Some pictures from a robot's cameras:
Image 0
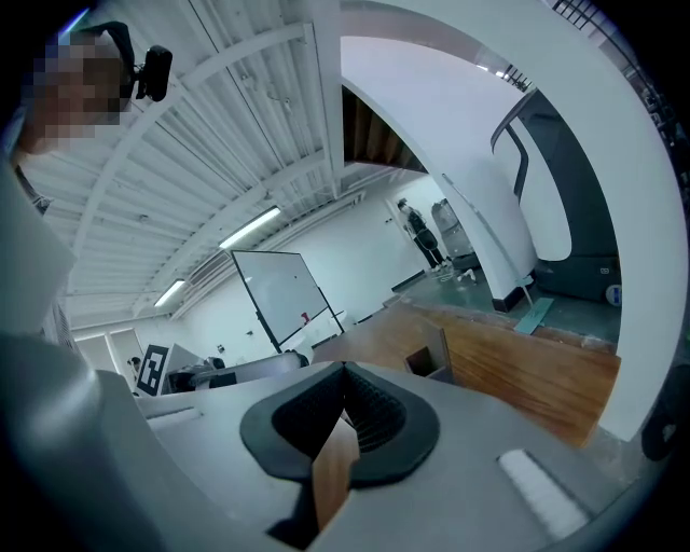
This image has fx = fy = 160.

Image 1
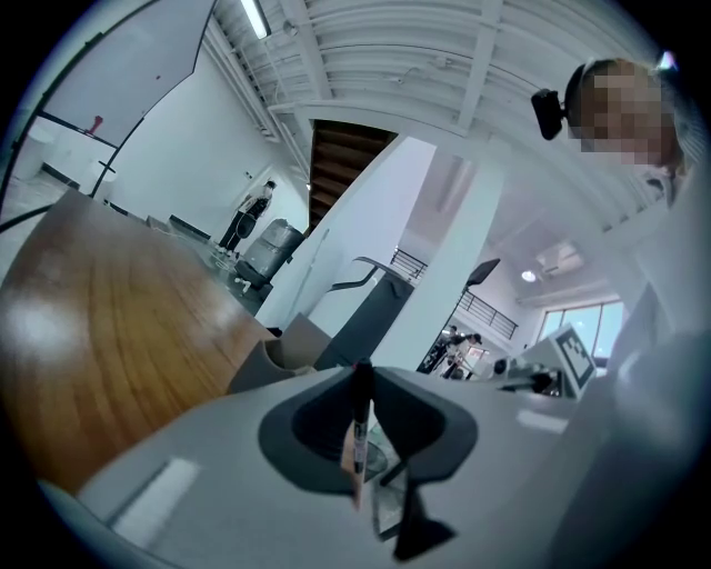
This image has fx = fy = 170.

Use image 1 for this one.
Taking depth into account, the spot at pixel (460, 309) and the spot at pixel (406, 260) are 2.90 metres apart.
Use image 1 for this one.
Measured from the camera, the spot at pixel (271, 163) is 2.82 metres away.
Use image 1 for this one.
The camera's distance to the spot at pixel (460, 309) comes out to 5.95 metres.
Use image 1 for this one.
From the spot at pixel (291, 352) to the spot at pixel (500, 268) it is 8.00 metres.
